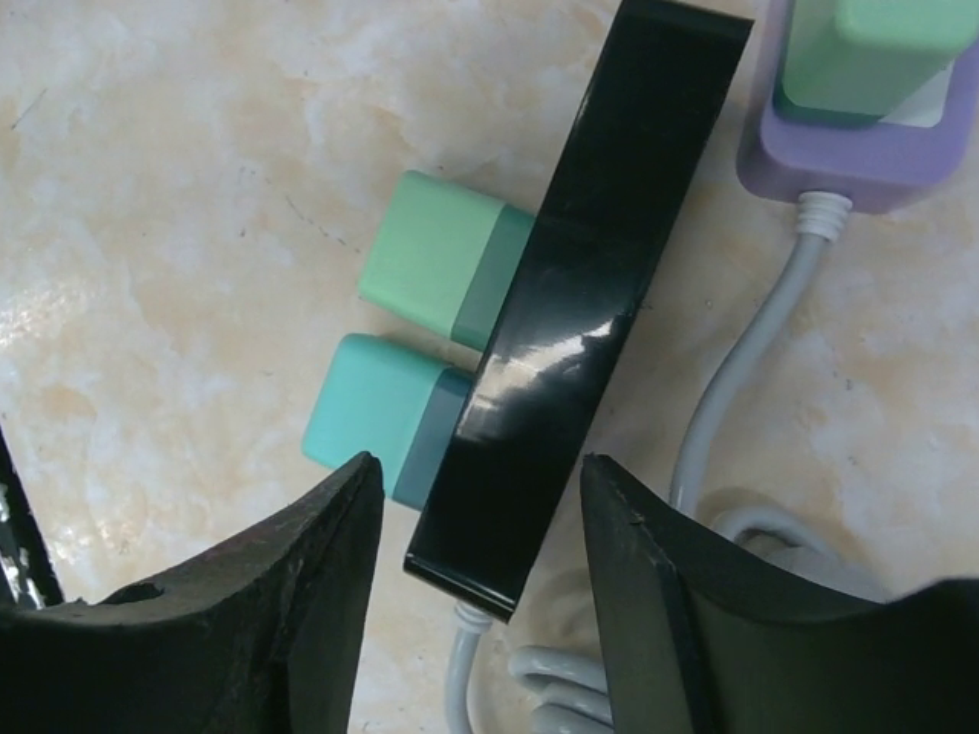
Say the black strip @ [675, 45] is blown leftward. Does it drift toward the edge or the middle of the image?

the middle

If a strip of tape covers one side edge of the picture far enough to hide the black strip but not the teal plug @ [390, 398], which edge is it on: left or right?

right

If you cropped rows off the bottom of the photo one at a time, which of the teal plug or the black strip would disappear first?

the teal plug

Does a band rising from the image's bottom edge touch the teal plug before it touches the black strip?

yes

